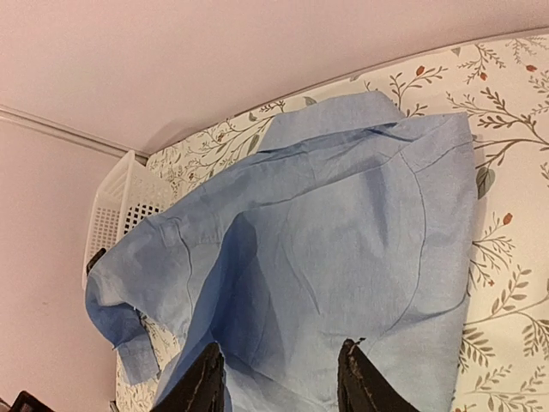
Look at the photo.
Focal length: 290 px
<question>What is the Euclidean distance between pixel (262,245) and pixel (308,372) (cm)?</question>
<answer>~13.7 centimeters</answer>
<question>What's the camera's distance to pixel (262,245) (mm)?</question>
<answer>~305 millimeters</answer>
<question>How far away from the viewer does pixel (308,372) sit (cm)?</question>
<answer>~22.9 centimeters</answer>
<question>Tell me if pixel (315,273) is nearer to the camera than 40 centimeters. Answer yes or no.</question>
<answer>yes</answer>
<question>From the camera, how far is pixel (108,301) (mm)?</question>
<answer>~387 millimeters</answer>
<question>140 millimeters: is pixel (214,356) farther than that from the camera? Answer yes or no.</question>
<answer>no</answer>
